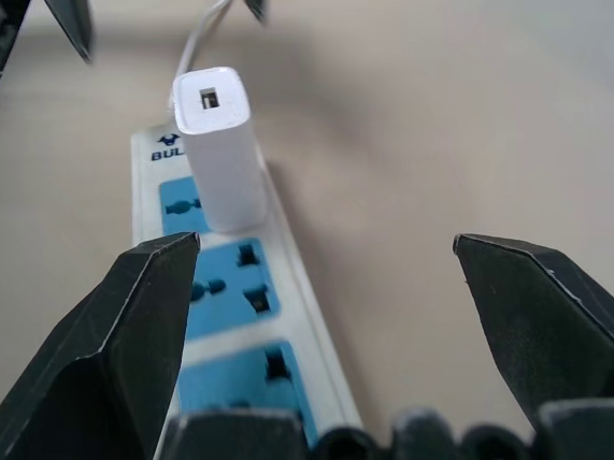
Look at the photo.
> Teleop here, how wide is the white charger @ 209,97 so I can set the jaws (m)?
0.023 meters.
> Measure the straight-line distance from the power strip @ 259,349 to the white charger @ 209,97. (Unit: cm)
8.6 centimeters.
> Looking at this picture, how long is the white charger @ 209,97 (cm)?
6.1 centimeters.
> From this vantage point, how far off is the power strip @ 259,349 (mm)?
134 millimeters.
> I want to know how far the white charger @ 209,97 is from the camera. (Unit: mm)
147 millimeters.
